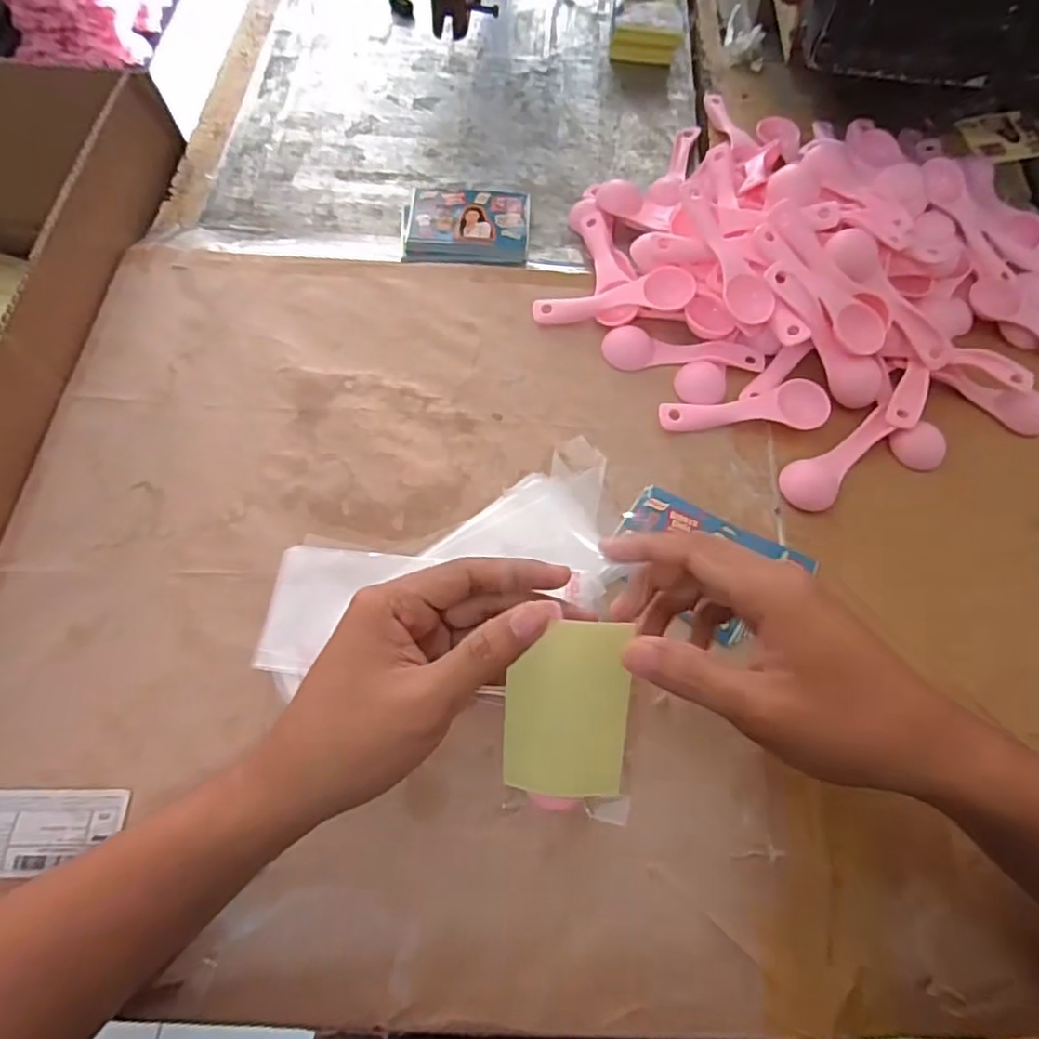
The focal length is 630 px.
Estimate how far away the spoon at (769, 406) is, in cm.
41.8
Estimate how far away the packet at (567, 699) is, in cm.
30.4
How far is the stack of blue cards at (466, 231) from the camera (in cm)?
48.7
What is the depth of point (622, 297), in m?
0.434
